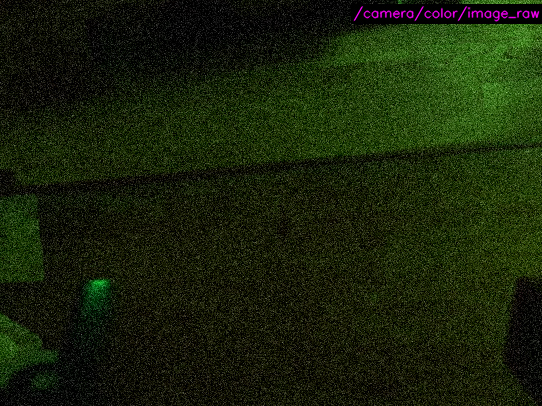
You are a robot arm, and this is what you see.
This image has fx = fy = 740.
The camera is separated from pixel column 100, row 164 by 134.5 centimetres.
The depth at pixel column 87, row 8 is 131.5 centimetres.
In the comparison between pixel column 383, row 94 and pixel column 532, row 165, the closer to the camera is pixel column 532, row 165.
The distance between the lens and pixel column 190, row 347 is 54.0 centimetres.
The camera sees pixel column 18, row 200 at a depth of 54.3 centimetres.
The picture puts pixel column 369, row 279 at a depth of 52.7 centimetres.
